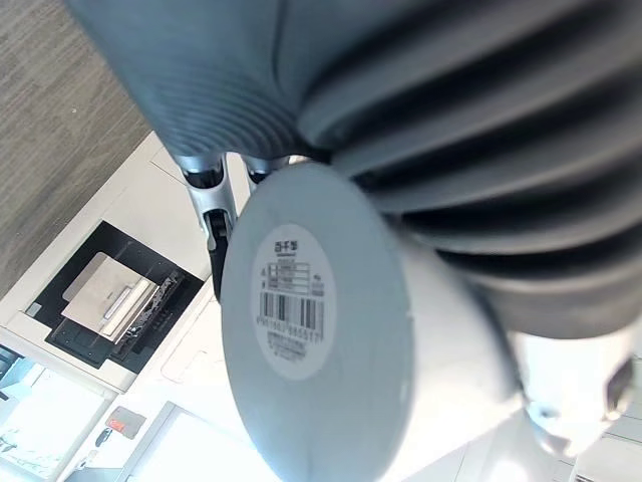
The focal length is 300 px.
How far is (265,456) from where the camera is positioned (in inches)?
3.67

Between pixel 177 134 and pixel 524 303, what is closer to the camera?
pixel 524 303

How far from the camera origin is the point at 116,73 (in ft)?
0.240

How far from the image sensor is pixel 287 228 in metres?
0.083

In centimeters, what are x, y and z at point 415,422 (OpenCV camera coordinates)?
(1.6, 3.3, 5.9)

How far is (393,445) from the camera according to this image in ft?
0.199

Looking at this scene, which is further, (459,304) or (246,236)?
(246,236)

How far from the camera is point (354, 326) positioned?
0.068 meters

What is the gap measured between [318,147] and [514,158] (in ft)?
0.135

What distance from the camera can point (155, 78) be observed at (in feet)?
0.226

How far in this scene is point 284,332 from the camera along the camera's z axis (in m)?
0.086

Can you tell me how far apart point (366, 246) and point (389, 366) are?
0.98 inches

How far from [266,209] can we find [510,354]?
0.242ft

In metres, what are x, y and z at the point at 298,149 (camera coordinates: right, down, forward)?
(-0.009, -0.028, 0.084)

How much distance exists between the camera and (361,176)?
2.72 inches

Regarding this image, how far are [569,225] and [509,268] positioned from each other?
13 millimetres

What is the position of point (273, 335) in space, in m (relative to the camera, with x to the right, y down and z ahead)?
(-0.017, 0.025, 0.089)

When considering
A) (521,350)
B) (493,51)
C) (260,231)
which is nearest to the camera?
(493,51)

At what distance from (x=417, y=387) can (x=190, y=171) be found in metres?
0.106

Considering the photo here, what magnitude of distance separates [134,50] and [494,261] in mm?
86

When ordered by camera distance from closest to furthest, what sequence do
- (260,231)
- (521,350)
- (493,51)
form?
(493,51) < (521,350) < (260,231)

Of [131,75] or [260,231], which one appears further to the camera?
[260,231]

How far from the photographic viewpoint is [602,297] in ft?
0.183
